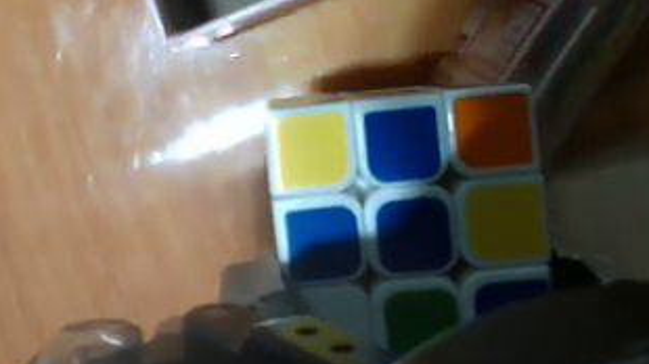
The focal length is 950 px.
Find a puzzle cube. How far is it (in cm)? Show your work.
Location: (409, 214)
Endpoints: (368, 236), (456, 228)
Apparent span = √((456 - 368)² + (236 - 228)²) = 88 px
True span ≈ 1.5 cm
Distance = focal length × true span / apparent span = 950 × 1.5 / 88 = 16.2 cm
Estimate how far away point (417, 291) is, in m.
0.163
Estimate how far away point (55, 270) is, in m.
0.331
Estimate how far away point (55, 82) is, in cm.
33.0
